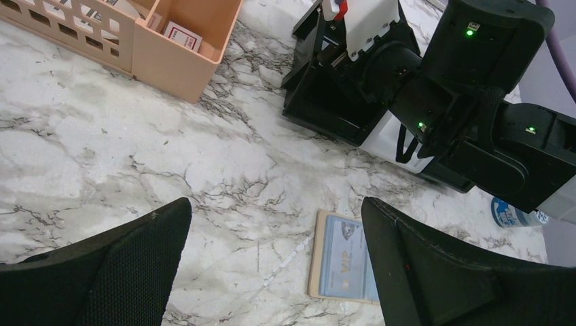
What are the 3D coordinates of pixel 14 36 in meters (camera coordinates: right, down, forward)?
(-0.244, -0.115, 0.258)

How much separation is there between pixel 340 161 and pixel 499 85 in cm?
22.5

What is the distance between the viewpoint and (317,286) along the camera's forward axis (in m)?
0.346

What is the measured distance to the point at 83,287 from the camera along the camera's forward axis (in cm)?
7.0

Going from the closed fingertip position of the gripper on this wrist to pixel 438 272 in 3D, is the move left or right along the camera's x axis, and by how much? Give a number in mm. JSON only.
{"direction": "right", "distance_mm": 46}

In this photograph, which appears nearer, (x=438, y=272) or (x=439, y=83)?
(x=438, y=272)

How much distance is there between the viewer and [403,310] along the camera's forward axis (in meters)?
0.098

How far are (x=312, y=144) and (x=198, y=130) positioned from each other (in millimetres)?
150

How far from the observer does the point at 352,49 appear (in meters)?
0.286

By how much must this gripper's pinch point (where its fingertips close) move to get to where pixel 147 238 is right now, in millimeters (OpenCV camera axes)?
(-43, 6, -47)

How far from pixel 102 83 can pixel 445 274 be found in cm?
32.6

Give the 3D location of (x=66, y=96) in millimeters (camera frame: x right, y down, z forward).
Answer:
(-206, -64, 268)

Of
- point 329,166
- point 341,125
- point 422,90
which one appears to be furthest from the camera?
point 329,166

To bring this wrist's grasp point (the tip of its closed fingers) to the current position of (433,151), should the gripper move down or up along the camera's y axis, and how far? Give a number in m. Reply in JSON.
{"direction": "up", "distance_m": 0.032}

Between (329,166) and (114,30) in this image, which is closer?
(114,30)

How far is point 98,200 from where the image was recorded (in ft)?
0.861

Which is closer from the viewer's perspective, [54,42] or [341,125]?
[54,42]

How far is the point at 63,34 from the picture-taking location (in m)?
0.260

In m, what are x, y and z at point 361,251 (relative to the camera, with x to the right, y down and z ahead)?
(0.092, 0.111, 0.386)

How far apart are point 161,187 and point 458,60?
0.922ft

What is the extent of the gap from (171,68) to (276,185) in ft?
0.555

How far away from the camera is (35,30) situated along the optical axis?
10.30 inches

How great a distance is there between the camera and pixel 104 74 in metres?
0.287

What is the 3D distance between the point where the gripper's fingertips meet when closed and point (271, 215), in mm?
200

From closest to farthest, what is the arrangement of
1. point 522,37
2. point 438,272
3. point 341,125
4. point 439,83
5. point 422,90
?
point 438,272
point 522,37
point 439,83
point 422,90
point 341,125

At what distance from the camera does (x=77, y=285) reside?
68 mm

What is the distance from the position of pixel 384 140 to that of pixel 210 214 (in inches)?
9.68
